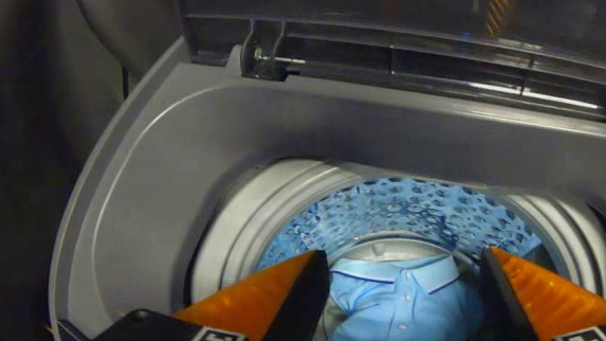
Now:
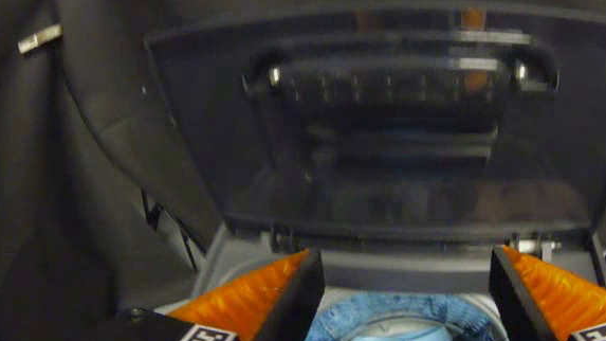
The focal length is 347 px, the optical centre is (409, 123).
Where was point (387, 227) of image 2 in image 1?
[439, 35]
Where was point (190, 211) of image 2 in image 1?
hidden
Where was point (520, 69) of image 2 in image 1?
out of view
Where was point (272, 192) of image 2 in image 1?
out of view
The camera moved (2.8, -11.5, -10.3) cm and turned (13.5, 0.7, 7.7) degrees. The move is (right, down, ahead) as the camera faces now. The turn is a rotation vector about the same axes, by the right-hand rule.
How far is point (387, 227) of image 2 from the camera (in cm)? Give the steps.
Match in image 1: (439, 35)
Lens distortion: too large to triangulate
Depth by eye ≈ 28.8 cm
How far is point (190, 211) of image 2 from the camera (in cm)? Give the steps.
Match in image 1: hidden, so can't triangulate
Depth by eye ≈ 78.9 cm
